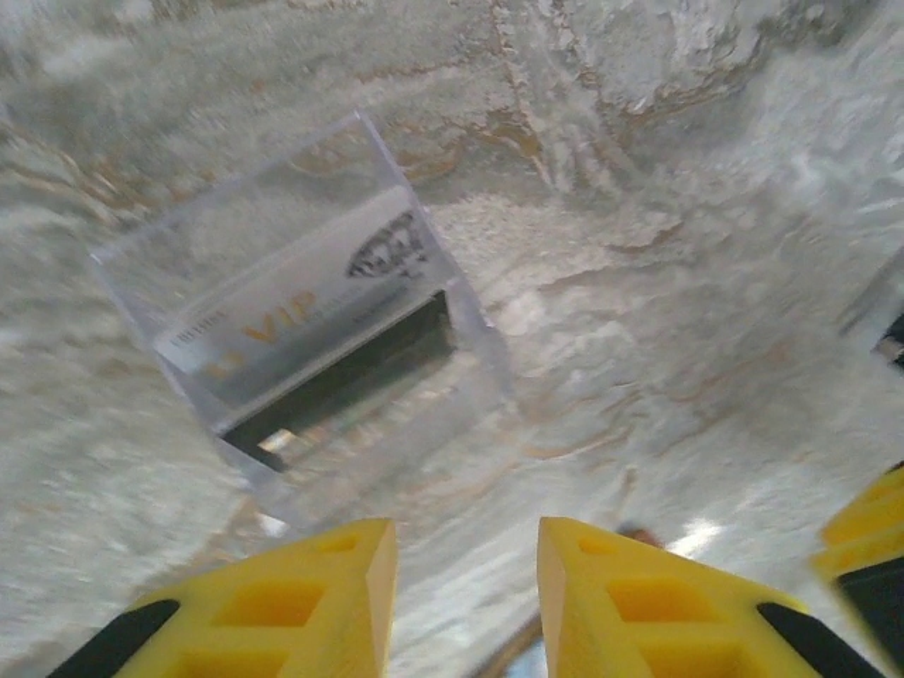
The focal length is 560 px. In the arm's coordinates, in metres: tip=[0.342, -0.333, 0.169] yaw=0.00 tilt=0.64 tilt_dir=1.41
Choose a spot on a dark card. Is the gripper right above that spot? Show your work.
Dark card: at (353, 375)
Where the gripper would land: (426, 484)
Error right in the picture ≈ -0.029 m
Error up in the picture ≈ 0.042 m
Picture right, in the arm's axes = (cos(yaw), sin(yaw)) = (cos(0.00), sin(0.00)) = (1.000, 0.000)
Picture up, in the arm's axes = (-sin(yaw), cos(yaw)) = (0.000, 1.000)
Move = error right × picture right + error up × picture up = -0.029 × (1.000, 0.000) + 0.042 × (0.000, 1.000) = (-0.029, 0.042) m
New position = tip + move = (0.342, -0.333) + (-0.029, 0.042) = (0.313, -0.291) m
Length of the move = √((-0.029)² + 0.042²) = 0.051 m
Lined up (within 0.02 m)? 0.051 ≥ 0.02, so no
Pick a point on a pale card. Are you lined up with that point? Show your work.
Pale card: at (276, 276)
Where the gripper would land: (426, 484)
Error right in the picture ≈ -0.053 m
Error up in the picture ≈ 0.071 m
Picture right, in the arm's axes = (cos(yaw), sin(yaw)) = (cos(0.00), sin(0.00)) = (1.000, 0.000)
Picture up, in the arm's axes = (-sin(yaw), cos(yaw)) = (0.000, 1.000)
Move = error right × picture right + error up × picture up = -0.053 × (1.000, 0.000) + 0.071 × (0.000, 1.000) = (-0.053, 0.071) m
New position = tip + move = (0.342, -0.333) + (-0.053, 0.071) = (0.289, -0.262) m
Length of the move = √((-0.053)² + 0.071²) = 0.089 m
Lined up (within 0.02 m)? 0.089 ≥ 0.02, so no
